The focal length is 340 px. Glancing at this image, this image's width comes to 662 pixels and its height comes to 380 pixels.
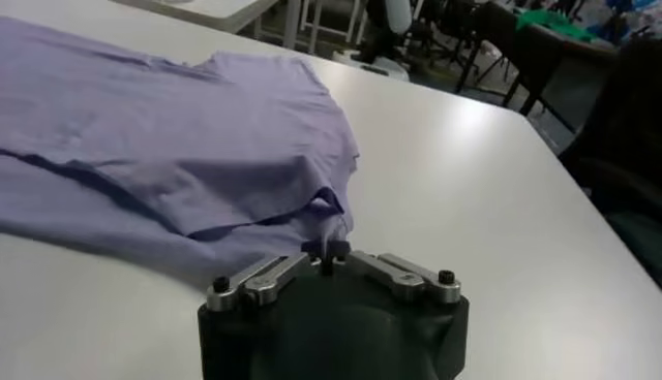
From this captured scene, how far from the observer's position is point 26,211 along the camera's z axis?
0.234 metres

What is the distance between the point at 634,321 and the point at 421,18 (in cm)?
379.7

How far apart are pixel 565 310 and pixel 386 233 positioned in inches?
6.27

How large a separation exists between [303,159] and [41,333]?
0.202 m

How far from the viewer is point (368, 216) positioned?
0.318 metres

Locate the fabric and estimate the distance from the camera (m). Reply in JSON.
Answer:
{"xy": [164, 134], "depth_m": 0.331}

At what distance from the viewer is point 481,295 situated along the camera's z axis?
274 mm

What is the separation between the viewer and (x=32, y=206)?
0.783ft

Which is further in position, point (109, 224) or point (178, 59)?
point (178, 59)

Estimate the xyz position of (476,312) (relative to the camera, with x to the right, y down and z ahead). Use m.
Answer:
(0.108, 0.090, 0.260)

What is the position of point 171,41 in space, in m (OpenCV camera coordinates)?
(-0.251, -0.233, 0.522)

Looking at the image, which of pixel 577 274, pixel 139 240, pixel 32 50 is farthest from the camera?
pixel 32 50

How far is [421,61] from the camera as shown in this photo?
3522 millimetres

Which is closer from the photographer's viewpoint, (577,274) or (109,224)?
(109,224)

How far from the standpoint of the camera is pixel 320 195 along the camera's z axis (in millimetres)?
292

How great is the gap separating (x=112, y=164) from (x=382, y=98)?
38.7 centimetres

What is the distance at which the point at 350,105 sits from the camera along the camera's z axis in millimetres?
491

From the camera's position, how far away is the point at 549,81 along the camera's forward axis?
201.2cm
